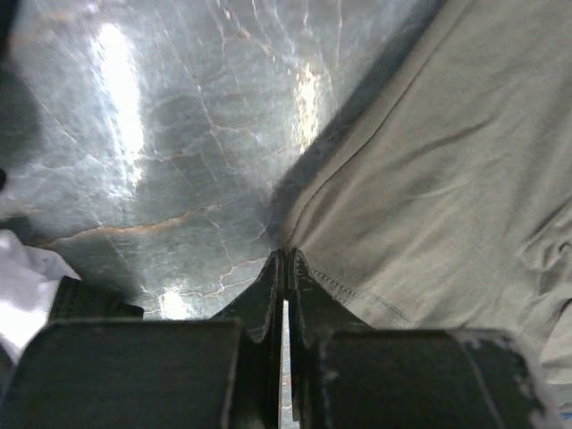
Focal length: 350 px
### Which is farther from the spot the photo was taken from, the point at (353, 205) or the point at (412, 261)?
The point at (412, 261)

### Which is farther from the spot the photo was taken from, the point at (402, 286) or the point at (142, 249)?
The point at (402, 286)

### Which is farther from the spot the photo was taken from, the point at (88, 343) or the point at (520, 212)?
The point at (520, 212)

### If I'm looking through this camera, how far away is the point at (248, 196)?
Approx. 14.3cm

### distance the point at (88, 343) and the point at (142, 249)
Approx. 11.7cm

